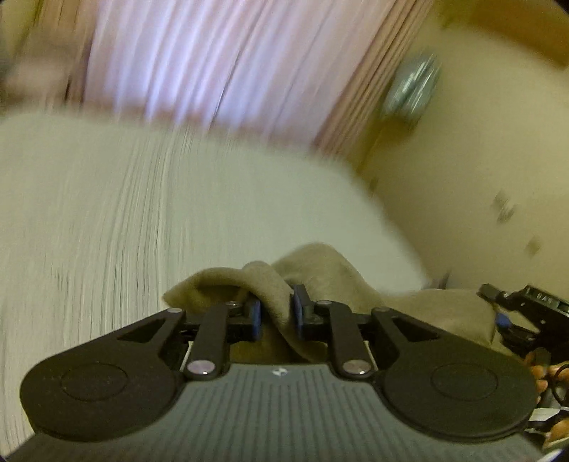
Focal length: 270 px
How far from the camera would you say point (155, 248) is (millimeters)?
594 mm, roughly.
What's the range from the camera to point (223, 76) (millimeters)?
I'd estimate 1477 mm.
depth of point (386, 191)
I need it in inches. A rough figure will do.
About 84 in.
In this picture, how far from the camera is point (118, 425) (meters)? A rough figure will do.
About 0.03 m from the camera.
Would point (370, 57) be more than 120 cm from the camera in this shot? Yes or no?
Yes
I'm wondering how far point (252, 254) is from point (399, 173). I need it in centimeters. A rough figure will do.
roughly 178 cm
